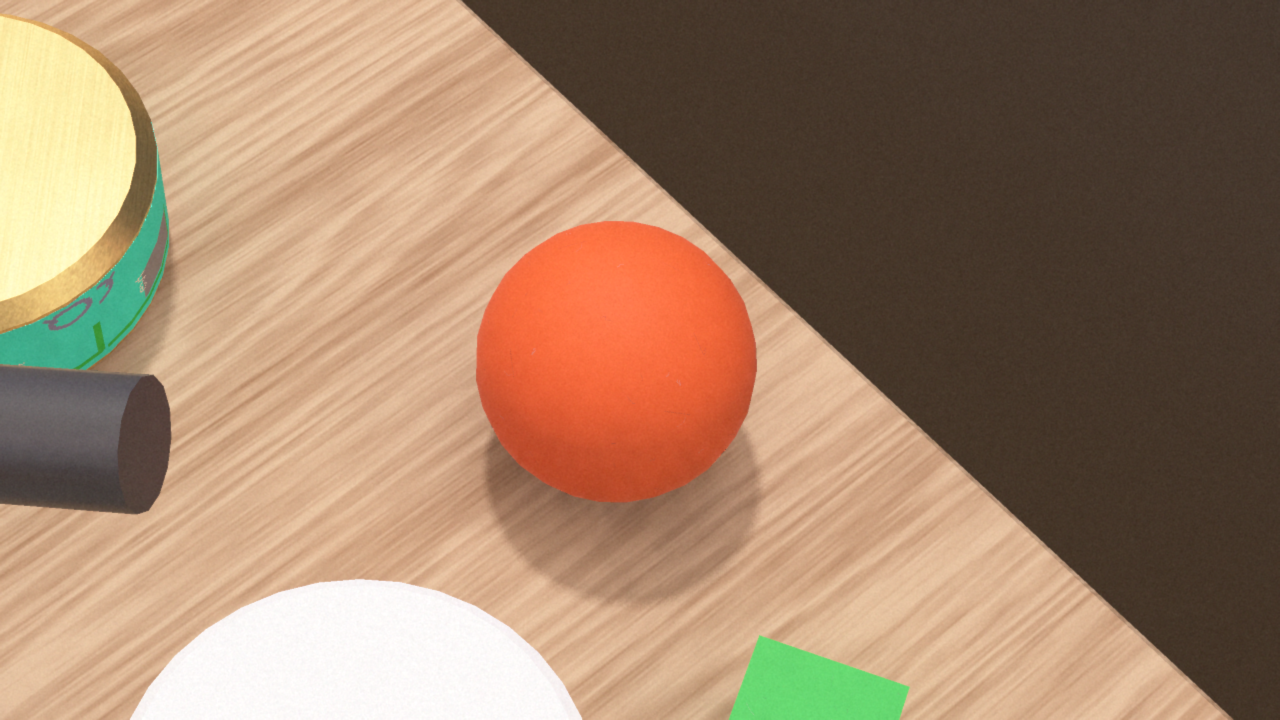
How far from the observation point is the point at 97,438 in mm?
382

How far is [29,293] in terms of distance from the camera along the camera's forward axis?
19.75 inches

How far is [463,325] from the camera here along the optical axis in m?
0.55

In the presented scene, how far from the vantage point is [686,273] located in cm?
49.1

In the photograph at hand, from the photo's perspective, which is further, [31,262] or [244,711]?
[31,262]

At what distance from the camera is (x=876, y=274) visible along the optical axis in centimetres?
77.4

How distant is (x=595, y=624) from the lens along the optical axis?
1.669 feet

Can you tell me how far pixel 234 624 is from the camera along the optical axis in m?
0.34

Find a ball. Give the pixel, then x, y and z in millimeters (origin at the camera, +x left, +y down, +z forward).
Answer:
(616, 361), at (4, 0, 481)

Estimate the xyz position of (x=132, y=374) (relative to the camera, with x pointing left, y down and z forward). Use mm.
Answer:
(79, 2, 392)

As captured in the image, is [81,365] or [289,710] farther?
[81,365]

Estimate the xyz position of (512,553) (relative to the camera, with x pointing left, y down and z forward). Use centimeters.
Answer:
(2.6, 4.0, 51.6)

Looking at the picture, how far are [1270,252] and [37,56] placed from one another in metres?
0.30

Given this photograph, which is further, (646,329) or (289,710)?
(646,329)

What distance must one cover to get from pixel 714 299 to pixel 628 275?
0.02m

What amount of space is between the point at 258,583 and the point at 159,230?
0.08 metres

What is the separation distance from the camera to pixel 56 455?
38.4 centimetres

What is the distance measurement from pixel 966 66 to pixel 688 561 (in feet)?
0.70
